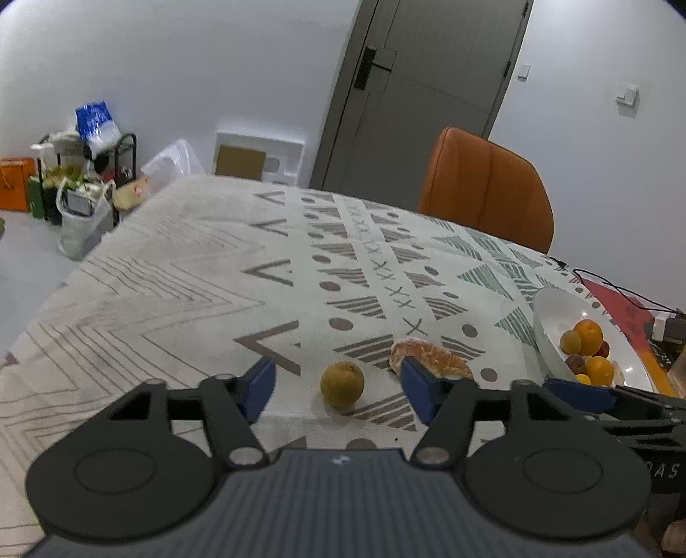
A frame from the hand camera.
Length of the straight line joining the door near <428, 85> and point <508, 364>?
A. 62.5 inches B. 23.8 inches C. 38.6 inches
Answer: A
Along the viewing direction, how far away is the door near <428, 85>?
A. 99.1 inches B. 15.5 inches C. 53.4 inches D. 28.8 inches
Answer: C
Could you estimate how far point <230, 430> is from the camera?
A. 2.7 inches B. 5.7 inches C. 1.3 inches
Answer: A
